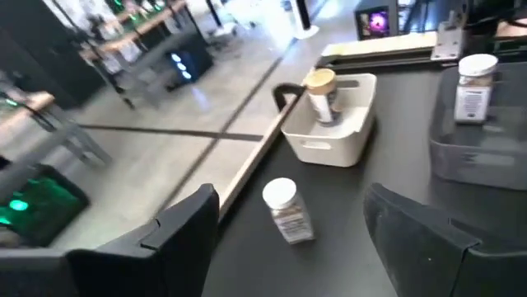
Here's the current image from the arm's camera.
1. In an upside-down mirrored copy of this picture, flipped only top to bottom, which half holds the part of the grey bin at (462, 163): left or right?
right
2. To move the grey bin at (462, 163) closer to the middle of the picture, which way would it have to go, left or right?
left
